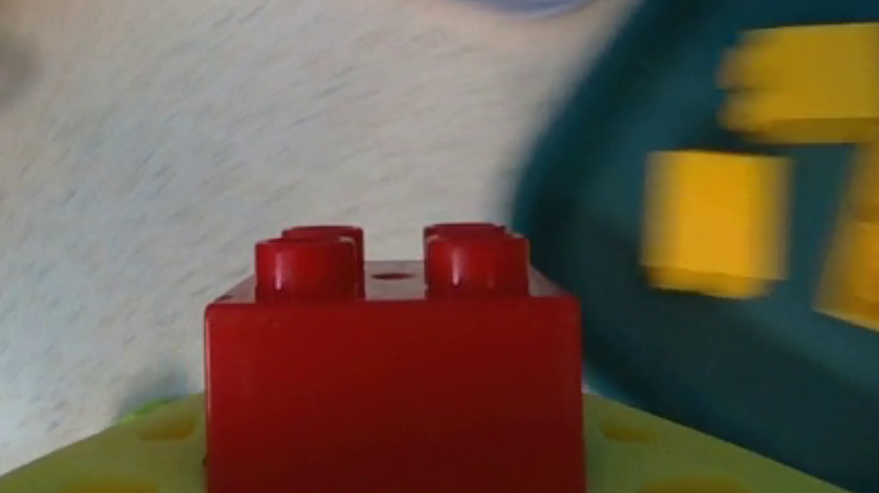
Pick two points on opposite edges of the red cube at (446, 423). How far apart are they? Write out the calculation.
Physical size ≈ 2.9 cm
Endpoints: (209, 427), (582, 421)
Size in the image = sqrt((582 - 209)^2 + (427 - 421)^2) = 373 px
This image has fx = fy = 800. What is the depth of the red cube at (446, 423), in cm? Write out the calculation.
Distance = focal length * physical size / size in the image = 800 * 2.9 / 373 = 6.2 cm
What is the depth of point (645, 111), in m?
0.292
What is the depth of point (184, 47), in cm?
35.8
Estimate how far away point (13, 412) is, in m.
0.330
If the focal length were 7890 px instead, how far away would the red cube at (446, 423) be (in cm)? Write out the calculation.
Distance = focal length * physical size / size in the image = 7890 * 2.9 / 373 = 61.3 cm
